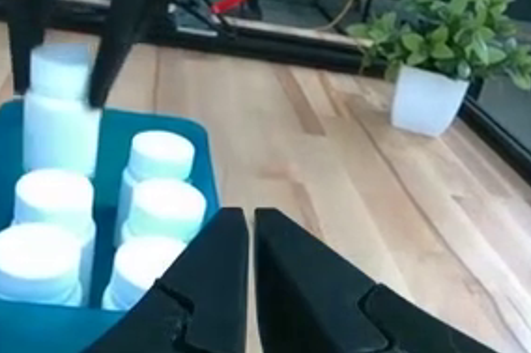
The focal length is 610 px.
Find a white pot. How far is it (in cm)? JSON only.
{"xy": [429, 94], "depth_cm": 58.6}
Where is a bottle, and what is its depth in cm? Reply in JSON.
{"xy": [34, 249], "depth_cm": 22.7}
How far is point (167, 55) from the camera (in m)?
0.699
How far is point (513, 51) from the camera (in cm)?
56.4
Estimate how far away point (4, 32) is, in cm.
67.0
